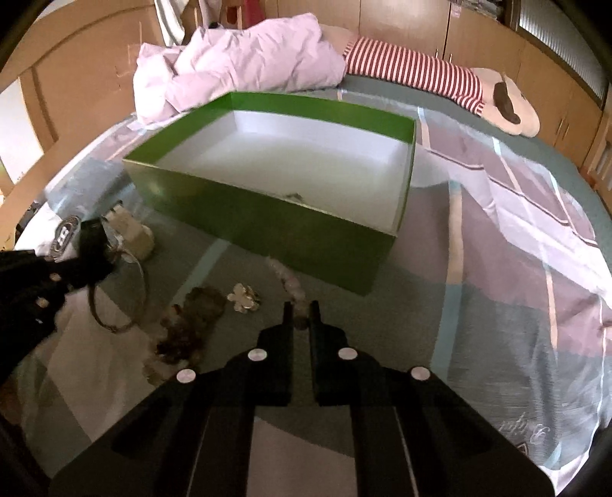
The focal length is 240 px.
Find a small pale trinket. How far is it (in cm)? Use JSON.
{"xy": [245, 299], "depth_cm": 16.3}
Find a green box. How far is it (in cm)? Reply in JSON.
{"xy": [305, 182], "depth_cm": 25.7}
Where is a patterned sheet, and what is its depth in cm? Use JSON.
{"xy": [493, 283], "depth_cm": 16.3}
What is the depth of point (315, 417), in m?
0.122
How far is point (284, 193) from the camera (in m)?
0.244
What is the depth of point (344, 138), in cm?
28.2
